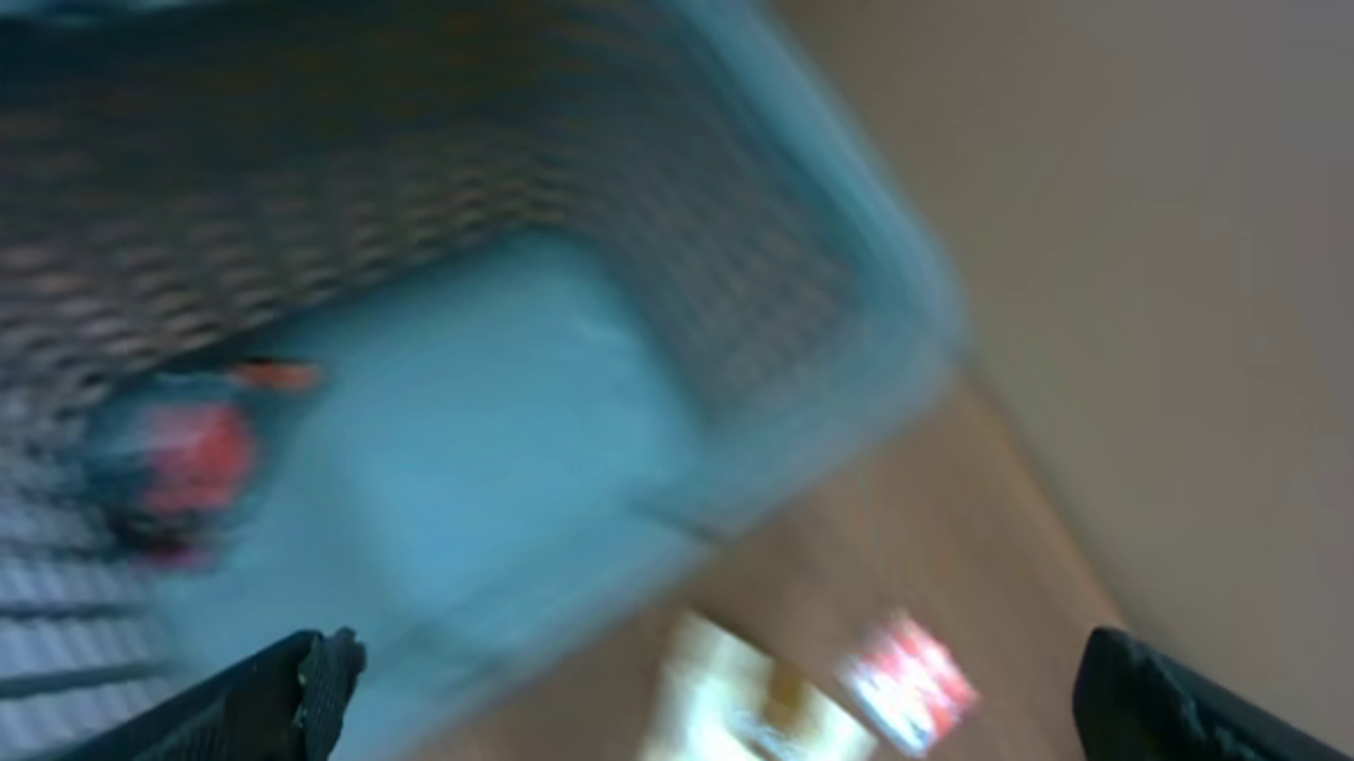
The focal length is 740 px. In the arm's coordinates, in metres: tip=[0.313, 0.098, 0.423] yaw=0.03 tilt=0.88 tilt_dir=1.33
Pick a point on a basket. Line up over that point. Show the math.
Basket: pixel (271, 162)
Going straight down, the gripper lands at: (498, 693)
Error right in the picture ≈ -0.158 m
Error up in the picture ≈ 0.263 m
Picture right, in the arm's axes = (cos(yaw), sin(yaw)) = (cos(0.03), sin(0.03)) = (1.000, 0.030)
Picture up, in the arm's axes = (-sin(yaw), cos(yaw)) = (-0.030, 1.000)
Move = error right · picture right + error up · picture up = -0.158 · (1.000, 0.030) + 0.263 · (-0.030, 1.000) = (-0.166, 0.258) m
Target = tip + move = (0.313, 0.098) + (-0.166, 0.258) = (0.147, 0.356) m
Length of the move = √((-0.166)² + 0.258²) = 0.307 m
Already lined up (within 0.02 m)? 0.307 ≥ 0.02, so no
